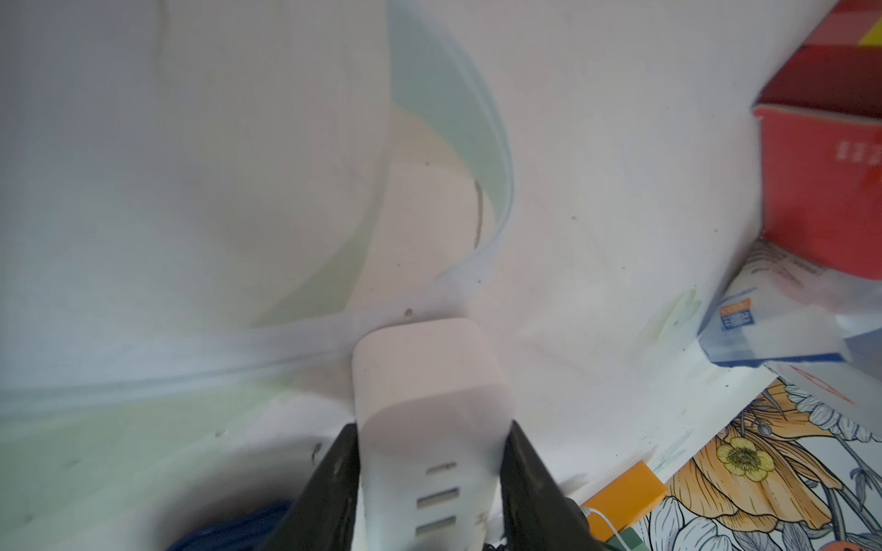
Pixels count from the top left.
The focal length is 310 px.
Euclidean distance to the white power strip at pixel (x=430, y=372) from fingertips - 0.033 m
